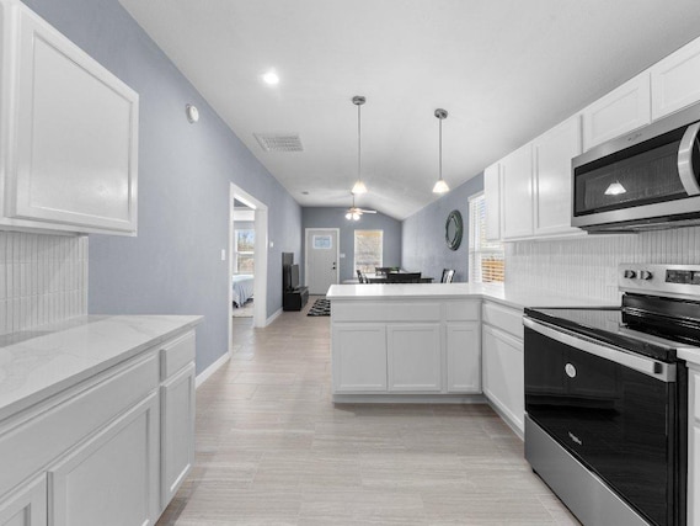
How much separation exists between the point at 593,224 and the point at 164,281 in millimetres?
2770

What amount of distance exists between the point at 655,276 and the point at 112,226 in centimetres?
251

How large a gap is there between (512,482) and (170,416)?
5.63 ft

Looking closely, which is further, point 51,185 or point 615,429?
point 615,429

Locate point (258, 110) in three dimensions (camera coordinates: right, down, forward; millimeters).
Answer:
(-913, -1523, 3904)

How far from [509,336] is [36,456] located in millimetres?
2417

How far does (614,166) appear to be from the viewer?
1.91 metres

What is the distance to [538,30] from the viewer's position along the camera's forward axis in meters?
2.38

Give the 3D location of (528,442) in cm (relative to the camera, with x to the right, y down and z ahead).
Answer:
(96, 97, 217)

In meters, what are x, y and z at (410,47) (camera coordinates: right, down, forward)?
(0.41, -1.48, 2.72)

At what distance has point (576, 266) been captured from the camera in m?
2.81

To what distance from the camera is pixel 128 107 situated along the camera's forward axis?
1764 millimetres

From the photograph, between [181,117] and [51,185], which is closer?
[51,185]

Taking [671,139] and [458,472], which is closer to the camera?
[671,139]

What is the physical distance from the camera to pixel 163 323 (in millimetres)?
1747

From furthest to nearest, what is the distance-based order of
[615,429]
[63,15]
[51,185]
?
1. [63,15]
2. [615,429]
3. [51,185]

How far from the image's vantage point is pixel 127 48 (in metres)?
2.36

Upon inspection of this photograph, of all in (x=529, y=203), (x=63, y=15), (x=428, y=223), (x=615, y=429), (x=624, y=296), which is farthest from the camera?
(x=428, y=223)

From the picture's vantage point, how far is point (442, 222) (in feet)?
23.9

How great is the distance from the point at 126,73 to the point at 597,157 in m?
2.69

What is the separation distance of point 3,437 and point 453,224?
629 centimetres

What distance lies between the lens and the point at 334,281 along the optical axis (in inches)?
445

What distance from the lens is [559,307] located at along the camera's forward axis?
2180 mm
